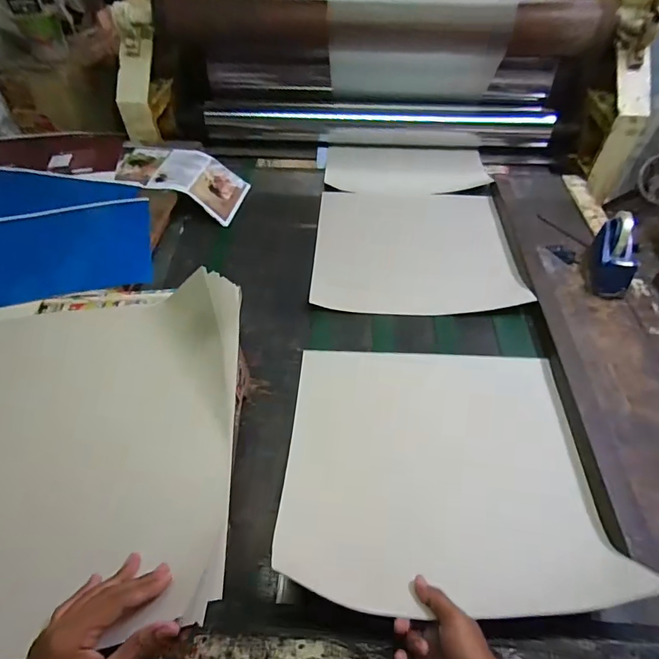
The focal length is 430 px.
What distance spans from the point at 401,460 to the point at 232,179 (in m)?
0.84

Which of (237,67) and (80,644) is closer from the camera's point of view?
(80,644)

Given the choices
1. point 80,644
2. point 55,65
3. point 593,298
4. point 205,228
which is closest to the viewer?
point 80,644

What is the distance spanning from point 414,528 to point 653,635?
1.107 feet

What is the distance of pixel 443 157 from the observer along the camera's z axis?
134.1cm

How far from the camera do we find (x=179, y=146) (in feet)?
3.89

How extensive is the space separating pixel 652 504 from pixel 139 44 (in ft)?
4.72

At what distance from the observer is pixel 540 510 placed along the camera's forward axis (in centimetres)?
58.1

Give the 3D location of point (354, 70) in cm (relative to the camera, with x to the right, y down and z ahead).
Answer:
(7.2, -70.0, 124.0)

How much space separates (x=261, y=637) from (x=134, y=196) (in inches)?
36.44

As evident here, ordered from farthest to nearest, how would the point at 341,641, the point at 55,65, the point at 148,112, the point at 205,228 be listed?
1. the point at 55,65
2. the point at 148,112
3. the point at 205,228
4. the point at 341,641

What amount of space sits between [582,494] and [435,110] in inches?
46.36

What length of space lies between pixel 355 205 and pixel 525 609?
934mm

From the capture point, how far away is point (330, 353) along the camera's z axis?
0.80 meters

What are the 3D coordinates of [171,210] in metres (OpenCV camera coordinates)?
(-0.360, -0.266, 1.024)

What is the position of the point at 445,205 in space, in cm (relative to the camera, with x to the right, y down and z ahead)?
(31.5, -32.6, 117.2)

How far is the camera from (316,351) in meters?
0.80

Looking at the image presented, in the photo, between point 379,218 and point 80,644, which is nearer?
point 80,644

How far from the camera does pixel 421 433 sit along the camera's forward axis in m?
0.75

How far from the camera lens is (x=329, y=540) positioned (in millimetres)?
719

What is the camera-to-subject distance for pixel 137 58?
1.15 meters

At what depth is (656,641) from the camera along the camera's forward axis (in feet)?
1.47
